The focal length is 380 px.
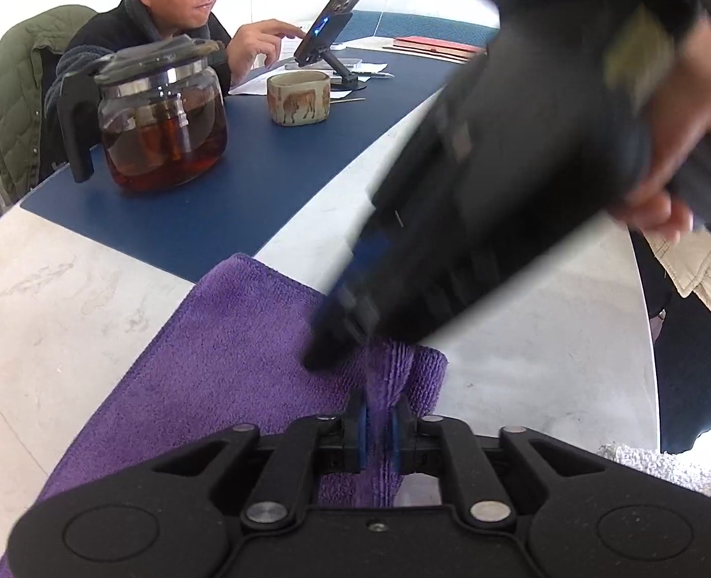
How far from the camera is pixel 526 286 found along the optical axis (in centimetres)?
23.2

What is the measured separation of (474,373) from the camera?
185mm

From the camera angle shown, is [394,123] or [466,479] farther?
[394,123]

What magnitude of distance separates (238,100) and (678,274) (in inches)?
24.57

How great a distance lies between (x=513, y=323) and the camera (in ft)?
0.685

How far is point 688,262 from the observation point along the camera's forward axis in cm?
27.7

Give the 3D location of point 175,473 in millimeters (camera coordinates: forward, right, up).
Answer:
(69, -40, -40)

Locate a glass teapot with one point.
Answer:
[162, 125]

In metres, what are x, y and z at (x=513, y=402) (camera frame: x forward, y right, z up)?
(0.172, 0.079, -0.056)

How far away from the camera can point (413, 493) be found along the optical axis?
0.455 ft

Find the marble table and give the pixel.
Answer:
[39, 318]

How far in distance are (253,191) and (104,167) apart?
236mm

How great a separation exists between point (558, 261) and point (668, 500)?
235 mm

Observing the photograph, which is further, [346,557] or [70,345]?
[70,345]

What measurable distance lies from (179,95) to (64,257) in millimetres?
167

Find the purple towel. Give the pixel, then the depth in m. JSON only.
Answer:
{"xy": [228, 364], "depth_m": 0.183}

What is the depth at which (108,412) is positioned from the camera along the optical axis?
0.513 feet

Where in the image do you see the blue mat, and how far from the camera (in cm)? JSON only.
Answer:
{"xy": [248, 186], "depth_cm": 31.6}

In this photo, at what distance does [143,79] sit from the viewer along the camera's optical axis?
0.238 m

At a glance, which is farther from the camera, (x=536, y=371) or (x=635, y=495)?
(x=536, y=371)

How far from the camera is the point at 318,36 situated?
482mm
